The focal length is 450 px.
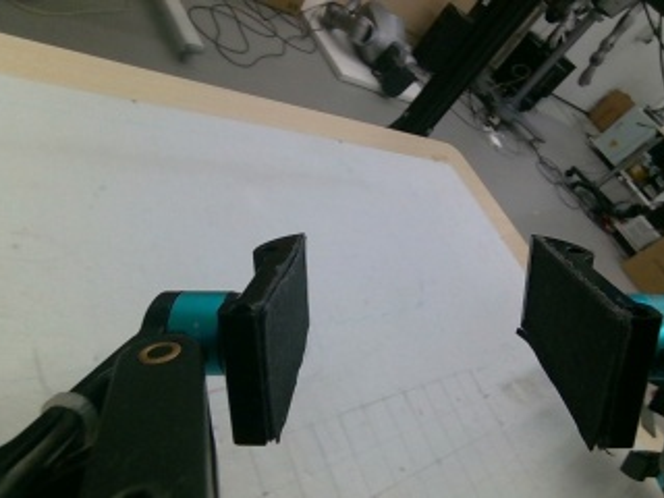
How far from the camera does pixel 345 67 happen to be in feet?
7.210

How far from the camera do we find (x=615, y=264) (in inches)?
102.78

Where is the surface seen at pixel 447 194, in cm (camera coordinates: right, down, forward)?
(13.9, -6.6, 53.2)

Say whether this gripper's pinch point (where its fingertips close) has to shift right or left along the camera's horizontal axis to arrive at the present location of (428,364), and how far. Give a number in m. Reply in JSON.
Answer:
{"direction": "right", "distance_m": 0.053}

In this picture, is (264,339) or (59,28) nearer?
(264,339)

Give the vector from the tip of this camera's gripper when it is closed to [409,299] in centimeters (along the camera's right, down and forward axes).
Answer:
(4.5, 3.5, 25.8)

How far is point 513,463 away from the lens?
317mm

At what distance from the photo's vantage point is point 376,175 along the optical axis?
470mm

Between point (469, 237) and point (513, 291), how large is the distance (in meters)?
0.076

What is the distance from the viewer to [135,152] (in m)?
0.316

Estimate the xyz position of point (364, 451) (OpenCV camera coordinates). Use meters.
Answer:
(0.019, 0.118, 0.261)

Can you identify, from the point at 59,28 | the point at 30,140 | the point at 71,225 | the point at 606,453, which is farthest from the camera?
the point at 59,28

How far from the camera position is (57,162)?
0.279 metres

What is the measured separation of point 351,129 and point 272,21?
6.210 feet

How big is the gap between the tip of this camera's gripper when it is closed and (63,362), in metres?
0.178

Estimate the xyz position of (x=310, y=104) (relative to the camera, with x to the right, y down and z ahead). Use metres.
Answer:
(-0.083, -0.584, 1.839)

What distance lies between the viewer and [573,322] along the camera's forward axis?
7.8 centimetres

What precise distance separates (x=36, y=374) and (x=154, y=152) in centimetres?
17.1

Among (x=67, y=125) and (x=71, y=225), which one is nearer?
(x=71, y=225)

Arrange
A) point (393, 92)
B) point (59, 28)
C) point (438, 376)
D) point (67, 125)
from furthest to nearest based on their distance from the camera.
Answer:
point (393, 92)
point (59, 28)
point (438, 376)
point (67, 125)

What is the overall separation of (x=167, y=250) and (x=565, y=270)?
243mm

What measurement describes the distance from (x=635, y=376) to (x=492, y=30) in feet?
4.429

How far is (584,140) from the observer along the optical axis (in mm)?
4077

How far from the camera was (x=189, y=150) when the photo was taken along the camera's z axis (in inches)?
13.59

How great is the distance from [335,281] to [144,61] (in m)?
1.386

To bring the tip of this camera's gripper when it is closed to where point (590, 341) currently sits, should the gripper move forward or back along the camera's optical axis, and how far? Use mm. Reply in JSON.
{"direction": "back", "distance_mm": 39}

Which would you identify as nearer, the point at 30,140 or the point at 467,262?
the point at 30,140
